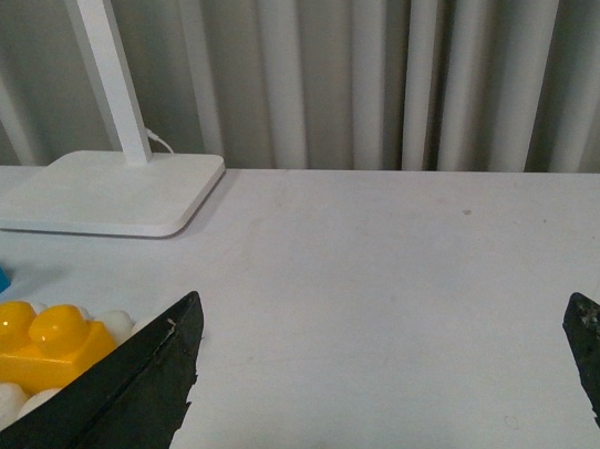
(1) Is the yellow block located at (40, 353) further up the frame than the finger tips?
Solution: No.
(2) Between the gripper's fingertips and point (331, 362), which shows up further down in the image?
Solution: Point (331, 362) is further down in the image.
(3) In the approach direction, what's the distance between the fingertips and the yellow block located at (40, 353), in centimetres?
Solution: 8.9 centimetres ahead.
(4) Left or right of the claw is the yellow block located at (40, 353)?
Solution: That's left.
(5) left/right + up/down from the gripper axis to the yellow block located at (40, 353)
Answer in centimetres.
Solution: The gripper should go 17.1 centimetres left and 12.0 centimetres down.
